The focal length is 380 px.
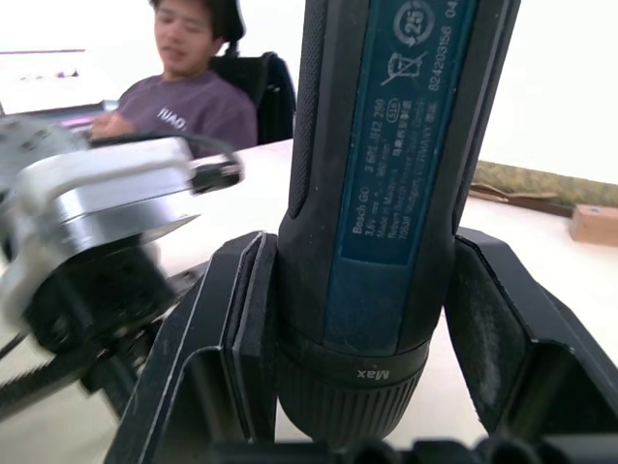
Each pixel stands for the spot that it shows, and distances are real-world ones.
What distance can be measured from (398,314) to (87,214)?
0.273ft

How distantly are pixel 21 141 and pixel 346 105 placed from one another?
0.16m

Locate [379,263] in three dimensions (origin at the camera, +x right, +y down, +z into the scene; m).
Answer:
(0.013, 0.006, 0.070)

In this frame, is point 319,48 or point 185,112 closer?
point 319,48

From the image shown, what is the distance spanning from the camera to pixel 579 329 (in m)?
0.06

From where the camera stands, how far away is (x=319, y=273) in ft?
0.24

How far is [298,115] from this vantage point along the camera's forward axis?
0.222 ft

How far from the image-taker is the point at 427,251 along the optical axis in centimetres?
7.0

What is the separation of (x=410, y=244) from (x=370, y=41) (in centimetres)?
3.4

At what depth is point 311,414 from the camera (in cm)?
9.0

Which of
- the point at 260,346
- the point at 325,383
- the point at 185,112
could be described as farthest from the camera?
the point at 185,112

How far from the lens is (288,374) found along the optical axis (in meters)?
0.09

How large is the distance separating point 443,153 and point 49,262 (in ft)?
0.36

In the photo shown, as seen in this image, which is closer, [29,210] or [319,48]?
[319,48]

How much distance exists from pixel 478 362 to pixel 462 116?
44 mm

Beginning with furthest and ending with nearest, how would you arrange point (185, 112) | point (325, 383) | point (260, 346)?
point (185, 112) → point (325, 383) → point (260, 346)

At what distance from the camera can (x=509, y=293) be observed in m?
0.06

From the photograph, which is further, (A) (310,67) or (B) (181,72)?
(B) (181,72)

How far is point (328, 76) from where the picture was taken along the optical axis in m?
0.06

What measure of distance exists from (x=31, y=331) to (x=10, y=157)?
2.82 inches

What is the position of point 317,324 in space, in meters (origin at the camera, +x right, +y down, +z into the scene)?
(0.002, 0.019, 0.077)

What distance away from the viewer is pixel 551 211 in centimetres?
44.8

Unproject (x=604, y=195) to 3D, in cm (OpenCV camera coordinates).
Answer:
(33.6, -4.2, 42.6)
